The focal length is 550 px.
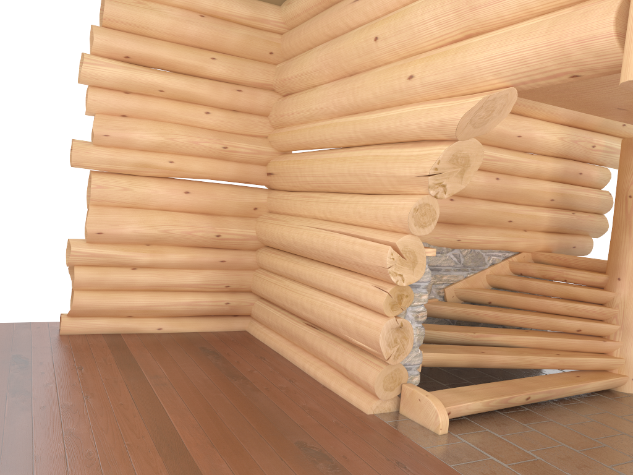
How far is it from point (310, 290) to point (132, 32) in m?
3.73

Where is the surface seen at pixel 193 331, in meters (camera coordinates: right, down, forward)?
(-1.62, 1.23, 7.18)

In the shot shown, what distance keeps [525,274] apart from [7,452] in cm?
604

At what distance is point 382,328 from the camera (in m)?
4.75

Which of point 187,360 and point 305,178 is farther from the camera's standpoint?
point 305,178

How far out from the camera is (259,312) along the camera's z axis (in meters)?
7.33

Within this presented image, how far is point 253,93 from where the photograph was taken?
7.16 m

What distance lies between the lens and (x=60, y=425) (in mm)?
4082

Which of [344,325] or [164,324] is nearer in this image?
[344,325]

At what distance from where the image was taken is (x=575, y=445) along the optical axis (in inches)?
182

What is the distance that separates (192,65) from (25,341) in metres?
3.76

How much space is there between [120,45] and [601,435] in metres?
6.42

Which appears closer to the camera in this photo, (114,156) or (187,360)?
(187,360)

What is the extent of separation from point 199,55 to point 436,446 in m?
5.21

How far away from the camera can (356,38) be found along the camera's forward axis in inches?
213

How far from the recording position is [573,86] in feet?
15.7

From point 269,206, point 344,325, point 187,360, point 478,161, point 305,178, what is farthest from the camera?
point 269,206

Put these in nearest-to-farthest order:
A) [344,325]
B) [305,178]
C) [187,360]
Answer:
[344,325] → [187,360] → [305,178]

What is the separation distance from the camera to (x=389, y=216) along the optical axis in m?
4.93

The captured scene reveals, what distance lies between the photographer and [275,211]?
7362 mm

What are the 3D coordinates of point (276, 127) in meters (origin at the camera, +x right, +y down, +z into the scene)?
(-0.53, -1.48, 7.34)

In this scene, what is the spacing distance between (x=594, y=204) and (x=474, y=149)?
4202mm

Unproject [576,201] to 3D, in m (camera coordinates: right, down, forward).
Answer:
(3.60, -0.49, 7.58)
